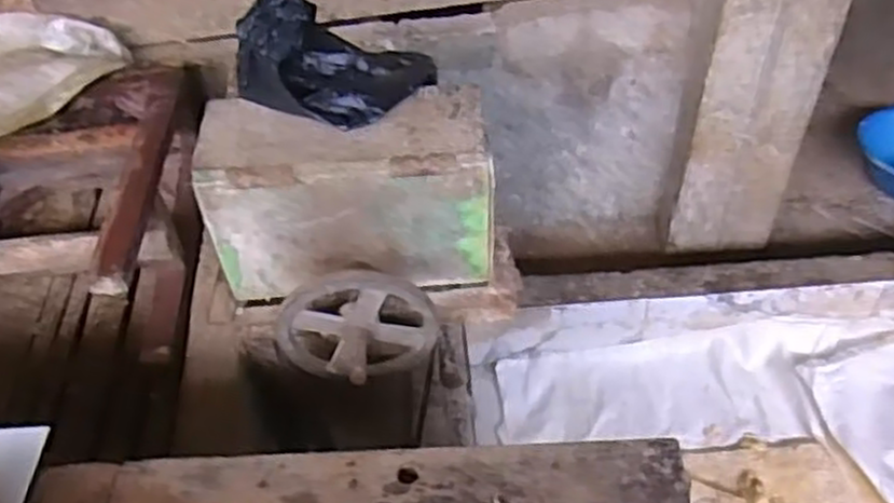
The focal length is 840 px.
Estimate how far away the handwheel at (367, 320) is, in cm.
103.5
